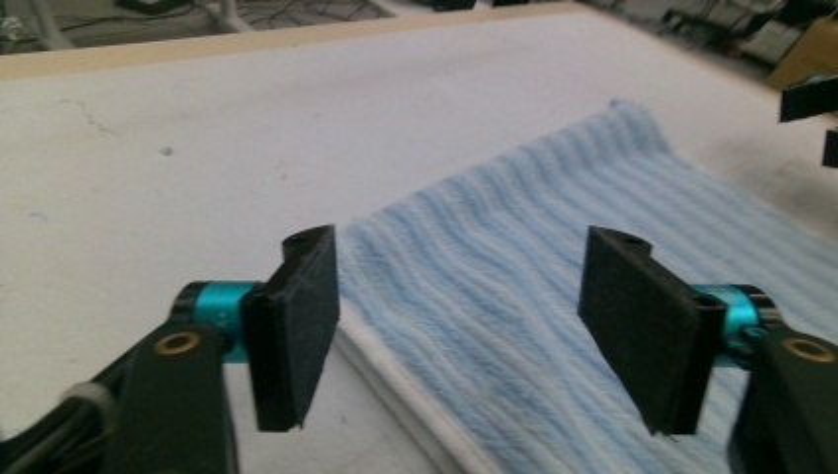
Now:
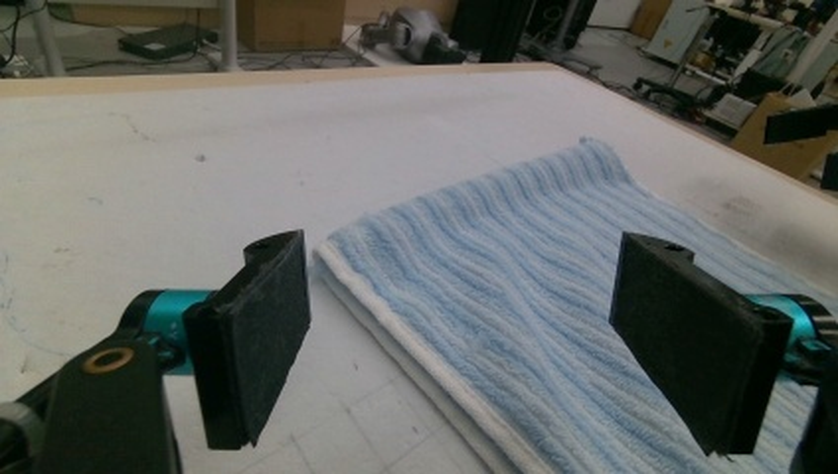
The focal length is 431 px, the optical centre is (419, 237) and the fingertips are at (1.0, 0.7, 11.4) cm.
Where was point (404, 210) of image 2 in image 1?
[401, 211]
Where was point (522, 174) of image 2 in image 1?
[543, 153]
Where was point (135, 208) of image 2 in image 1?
[86, 222]
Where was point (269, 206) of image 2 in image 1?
[245, 209]
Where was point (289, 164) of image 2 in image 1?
[270, 153]
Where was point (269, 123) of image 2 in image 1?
[249, 100]
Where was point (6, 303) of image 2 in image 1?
out of view
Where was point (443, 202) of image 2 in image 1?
[448, 197]
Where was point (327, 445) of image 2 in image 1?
out of view
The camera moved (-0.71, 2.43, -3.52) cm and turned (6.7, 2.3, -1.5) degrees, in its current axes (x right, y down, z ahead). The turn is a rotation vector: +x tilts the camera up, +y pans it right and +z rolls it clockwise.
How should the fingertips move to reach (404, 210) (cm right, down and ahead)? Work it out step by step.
Same point in image 1: (401, 211)
Lens distortion: small
With the camera's turn undone = (401, 211) rotated by (-6.7, -2.3, 1.5) degrees = (384, 261)
Shift in y = 261 − 210 = 51 px
Pixels from centre = 261 − 237 = 24 px
Depth = (focal length × move down − pixels from centre × move ahead) / shift = (431 × 2.43 − 24 × (-3.52)) / 51 = (1047.33 − (-84.48)) / 51 = 1131.81 / 51 = 22.2 cm
Right of the camera = (x − centre x) × depth / focal length = (404 − 419) × 22.2 / 431 = -0.8 cm
Down from the camera = (y − centre y) × depth / focal length = (210 − 237) × 22.2 / 431 = -1.4 cm
Offset = (right, down, depth) − fingertips = (-0.8, -1.4, 22.2) − (1.0, 0.7, 11.4) = (-1.8, -2.1, 10.8) cm
Between the fingers? no
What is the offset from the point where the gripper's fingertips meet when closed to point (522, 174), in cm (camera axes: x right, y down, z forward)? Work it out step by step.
Same point in image 1: (543, 153)
Lens distortion: small
With the camera's turn undone = (543, 153) rotated by (-6.7, -2.3, 1.5) degrees = (524, 208)
Shift in y = 208 − 174 = 34 px
Pixels from centre = 208 − 237 = -29 px
Depth = (focal length × move down − pixels from centre × move ahead) / shift = (431 × 2.43 − (-29) × (-3.52)) / 34 = (1047.33 − 102.08) / 34 = 945.25 / 34 = 27.8 cm
Right of the camera = (x − centre x) × depth / focal length = (522 − 419) × 27.8 / 431 = 6.6 cm
Down from the camera = (y − centre y) × depth / focal length = (174 − 237) × 27.8 / 431 = -4.1 cm
Offset = (right, down, depth) − fingertips = (6.6, -4.1, 27.8) − (1.0, 0.7, 11.4) = (5.6, -4.8, 16.4) cm
Between the fingers? no
